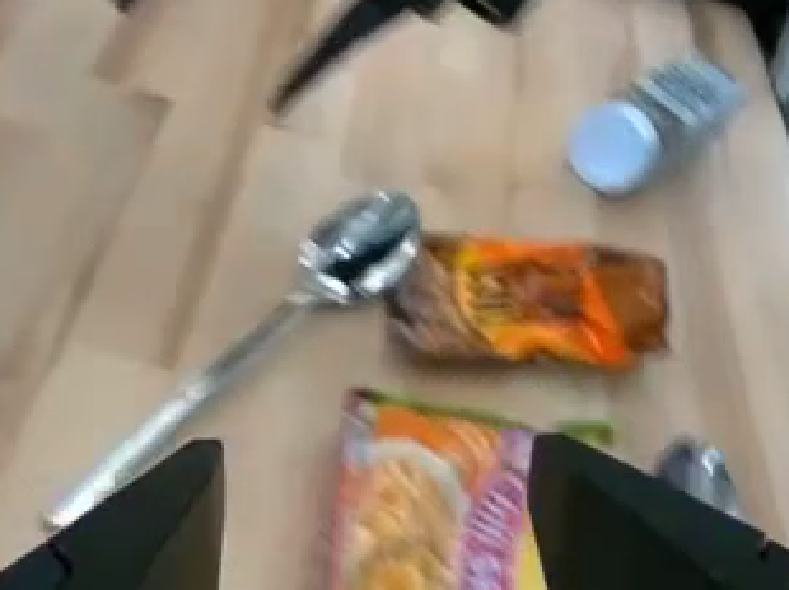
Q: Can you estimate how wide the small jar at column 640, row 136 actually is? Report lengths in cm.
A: 5 centimeters.
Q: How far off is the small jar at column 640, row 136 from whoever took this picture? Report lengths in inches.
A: 16 inches.
